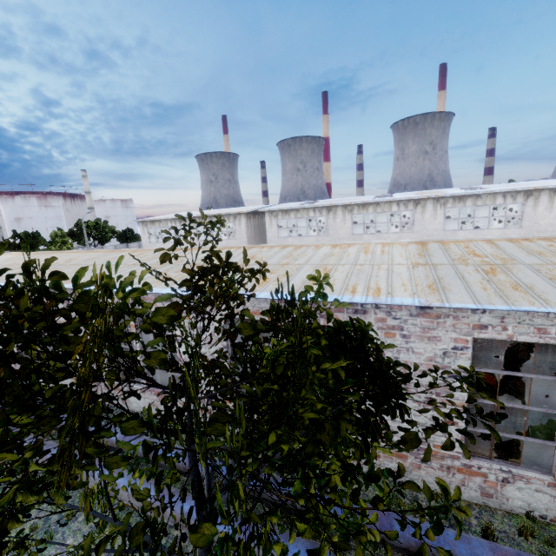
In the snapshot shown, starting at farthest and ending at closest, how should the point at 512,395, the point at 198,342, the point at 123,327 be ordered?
the point at 512,395 > the point at 123,327 > the point at 198,342

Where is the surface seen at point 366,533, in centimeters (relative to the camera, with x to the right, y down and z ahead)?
(53, 153, 166)

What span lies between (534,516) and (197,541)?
8455mm

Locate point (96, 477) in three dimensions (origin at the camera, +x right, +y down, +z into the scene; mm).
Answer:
(-4403, 4847, 6758)

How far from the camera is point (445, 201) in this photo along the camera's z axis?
24.5 m

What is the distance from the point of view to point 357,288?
23.9 feet

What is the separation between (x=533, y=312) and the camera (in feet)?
18.0

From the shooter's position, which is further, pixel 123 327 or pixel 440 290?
pixel 440 290

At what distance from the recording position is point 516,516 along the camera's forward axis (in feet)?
21.0

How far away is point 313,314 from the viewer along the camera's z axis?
282 cm

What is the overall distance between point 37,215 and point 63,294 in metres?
96.3

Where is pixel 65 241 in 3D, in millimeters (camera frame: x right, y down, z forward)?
(-42835, -7271, 56062)

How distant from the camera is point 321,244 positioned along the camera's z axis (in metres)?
12.7

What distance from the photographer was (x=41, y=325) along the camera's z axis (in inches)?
84.4

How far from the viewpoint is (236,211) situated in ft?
104

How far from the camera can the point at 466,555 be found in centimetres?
475

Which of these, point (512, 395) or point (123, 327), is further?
point (512, 395)

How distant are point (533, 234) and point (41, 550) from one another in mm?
31286

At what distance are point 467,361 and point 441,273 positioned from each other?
2.52 meters

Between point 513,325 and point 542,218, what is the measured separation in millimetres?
24022

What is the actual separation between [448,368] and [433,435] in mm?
1843

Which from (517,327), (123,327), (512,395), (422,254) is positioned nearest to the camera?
(123,327)

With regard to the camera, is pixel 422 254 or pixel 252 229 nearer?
pixel 422 254
